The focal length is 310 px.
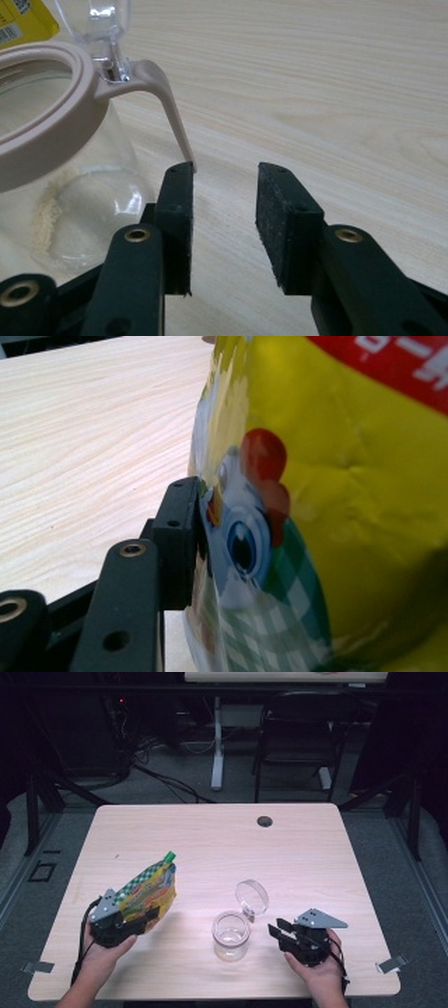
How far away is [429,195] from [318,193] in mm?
57

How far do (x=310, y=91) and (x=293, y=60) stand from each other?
0.045m

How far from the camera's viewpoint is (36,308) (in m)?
0.051

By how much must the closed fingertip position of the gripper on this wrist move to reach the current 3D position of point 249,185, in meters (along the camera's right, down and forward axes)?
(0.016, 0.004, 0.077)

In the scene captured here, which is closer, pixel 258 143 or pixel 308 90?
pixel 258 143

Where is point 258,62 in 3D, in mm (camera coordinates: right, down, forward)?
(30, -94, 273)

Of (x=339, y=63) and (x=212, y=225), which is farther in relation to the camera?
(x=339, y=63)

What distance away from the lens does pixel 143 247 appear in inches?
2.60

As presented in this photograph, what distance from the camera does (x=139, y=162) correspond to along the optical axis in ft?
0.693

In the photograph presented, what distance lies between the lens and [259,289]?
0.493 feet

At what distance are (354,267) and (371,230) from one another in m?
0.114

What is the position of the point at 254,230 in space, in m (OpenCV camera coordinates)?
(0.016, 0.034, 0.171)

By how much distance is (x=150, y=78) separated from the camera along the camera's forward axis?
119mm

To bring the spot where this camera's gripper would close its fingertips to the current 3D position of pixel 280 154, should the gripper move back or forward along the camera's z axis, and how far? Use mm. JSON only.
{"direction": "forward", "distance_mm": 91}

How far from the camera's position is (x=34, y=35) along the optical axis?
23.7 cm

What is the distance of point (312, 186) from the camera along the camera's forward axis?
18.5cm

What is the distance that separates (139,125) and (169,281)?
17.8 cm

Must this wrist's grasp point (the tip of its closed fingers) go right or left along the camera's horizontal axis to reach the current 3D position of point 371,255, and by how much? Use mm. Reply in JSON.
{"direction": "right", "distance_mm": 32}

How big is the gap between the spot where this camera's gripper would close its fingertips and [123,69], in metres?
0.059

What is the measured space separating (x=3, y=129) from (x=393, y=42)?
11.71 inches

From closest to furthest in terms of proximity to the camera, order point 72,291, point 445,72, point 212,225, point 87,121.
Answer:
point 72,291, point 87,121, point 212,225, point 445,72

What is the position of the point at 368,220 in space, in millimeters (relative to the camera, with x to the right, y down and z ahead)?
(77, 28, 169)

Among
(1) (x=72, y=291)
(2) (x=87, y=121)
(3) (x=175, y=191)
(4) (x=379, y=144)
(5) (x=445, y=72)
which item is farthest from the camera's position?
(5) (x=445, y=72)

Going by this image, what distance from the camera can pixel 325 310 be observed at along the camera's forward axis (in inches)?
2.79

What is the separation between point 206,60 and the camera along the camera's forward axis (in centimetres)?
28.4

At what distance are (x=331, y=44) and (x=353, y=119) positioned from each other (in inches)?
3.90

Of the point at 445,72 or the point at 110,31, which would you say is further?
the point at 445,72
